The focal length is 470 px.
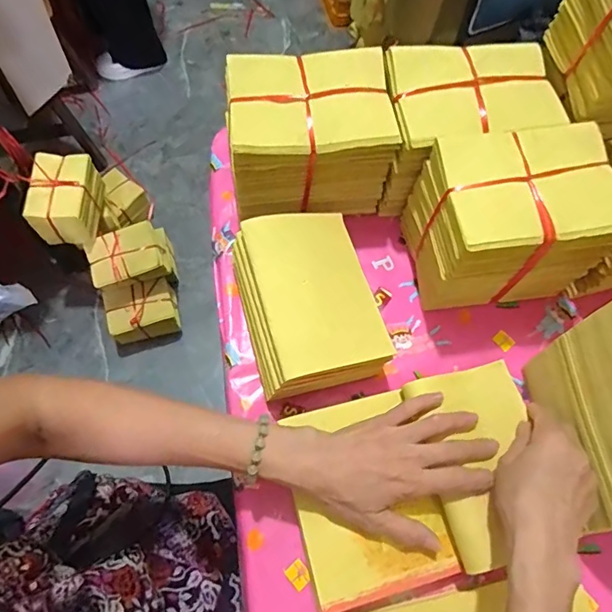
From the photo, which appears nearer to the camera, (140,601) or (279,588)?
(279,588)

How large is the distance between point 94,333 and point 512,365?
1086 millimetres

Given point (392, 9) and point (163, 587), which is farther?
point (392, 9)

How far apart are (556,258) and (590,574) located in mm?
297

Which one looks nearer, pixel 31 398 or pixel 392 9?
pixel 31 398

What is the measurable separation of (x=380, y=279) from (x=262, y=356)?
0.177 metres

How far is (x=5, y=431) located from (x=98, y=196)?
2.938ft

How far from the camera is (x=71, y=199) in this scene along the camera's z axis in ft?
3.281

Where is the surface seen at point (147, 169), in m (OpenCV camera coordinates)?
(-0.500, -0.432, 1.467)

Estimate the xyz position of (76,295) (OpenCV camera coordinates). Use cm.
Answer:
(-66.3, -3.1, 134.0)

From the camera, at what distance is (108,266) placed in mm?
1078

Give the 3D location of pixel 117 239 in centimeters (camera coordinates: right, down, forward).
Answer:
(-43.8, -15.4, 108.3)

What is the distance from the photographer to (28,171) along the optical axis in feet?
3.413

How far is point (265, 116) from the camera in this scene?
44.3 centimetres

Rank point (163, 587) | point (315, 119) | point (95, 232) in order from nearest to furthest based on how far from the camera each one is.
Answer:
point (315, 119)
point (163, 587)
point (95, 232)

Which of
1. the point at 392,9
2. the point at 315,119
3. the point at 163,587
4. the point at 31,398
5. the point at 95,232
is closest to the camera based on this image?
the point at 31,398

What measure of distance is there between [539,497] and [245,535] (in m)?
0.249

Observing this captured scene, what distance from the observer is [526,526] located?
328 mm

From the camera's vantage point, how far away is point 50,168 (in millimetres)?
1005

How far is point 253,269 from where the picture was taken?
1.422ft

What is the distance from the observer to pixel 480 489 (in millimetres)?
388

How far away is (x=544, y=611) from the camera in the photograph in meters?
0.295

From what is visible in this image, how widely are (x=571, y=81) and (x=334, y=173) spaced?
24.5cm
